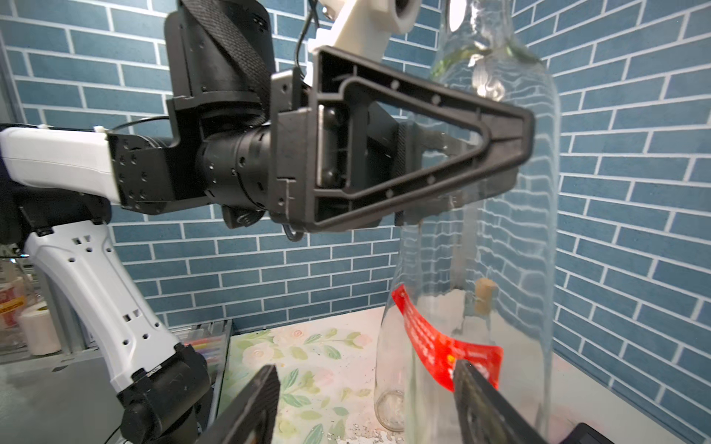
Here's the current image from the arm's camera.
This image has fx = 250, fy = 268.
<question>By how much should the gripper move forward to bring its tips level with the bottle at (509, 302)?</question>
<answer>1.5 centimetres.</answer>
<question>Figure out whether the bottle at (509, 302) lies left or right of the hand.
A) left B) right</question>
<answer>B</answer>
